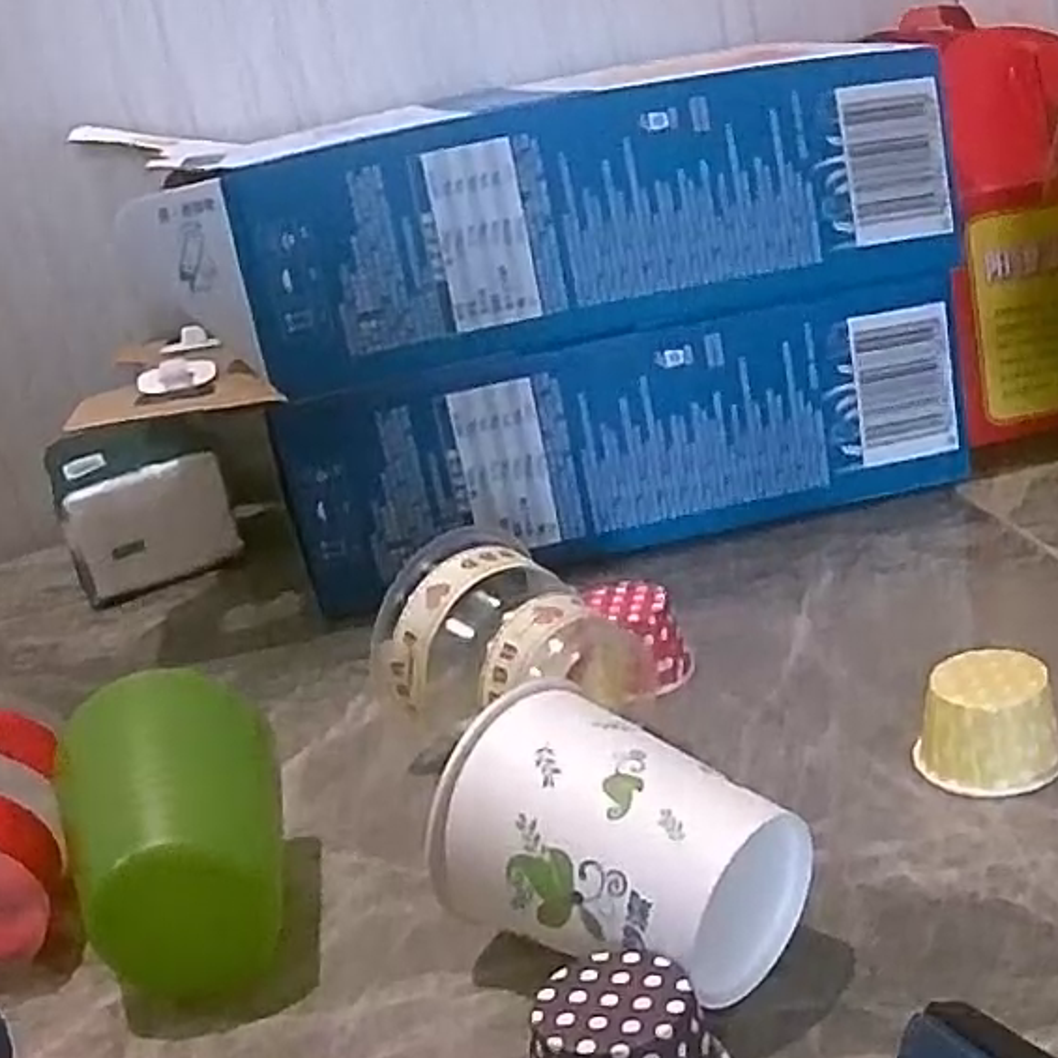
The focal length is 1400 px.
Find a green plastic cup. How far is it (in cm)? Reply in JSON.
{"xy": [167, 761], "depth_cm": 40.5}
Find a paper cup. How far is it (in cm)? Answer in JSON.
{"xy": [572, 830], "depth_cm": 33.8}
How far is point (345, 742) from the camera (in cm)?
52.2
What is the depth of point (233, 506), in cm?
77.0
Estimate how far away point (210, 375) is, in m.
0.639
